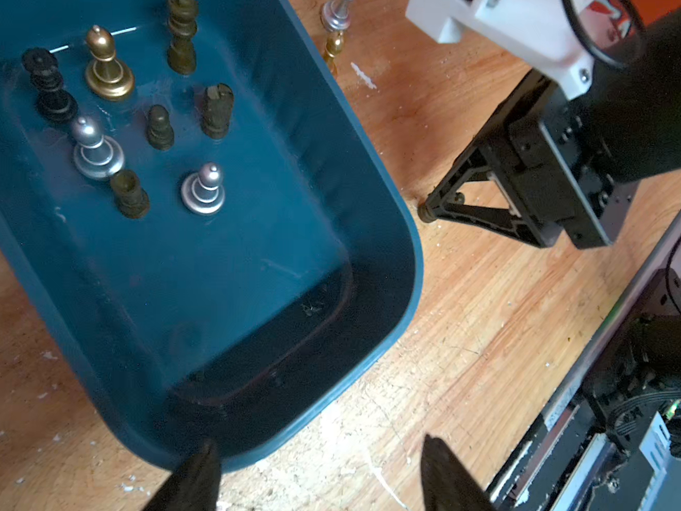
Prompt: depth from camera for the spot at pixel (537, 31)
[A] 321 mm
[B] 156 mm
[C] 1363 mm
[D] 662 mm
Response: B

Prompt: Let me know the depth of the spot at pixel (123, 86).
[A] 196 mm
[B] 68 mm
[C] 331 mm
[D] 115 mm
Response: A

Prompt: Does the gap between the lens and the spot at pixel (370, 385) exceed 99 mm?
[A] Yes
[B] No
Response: A

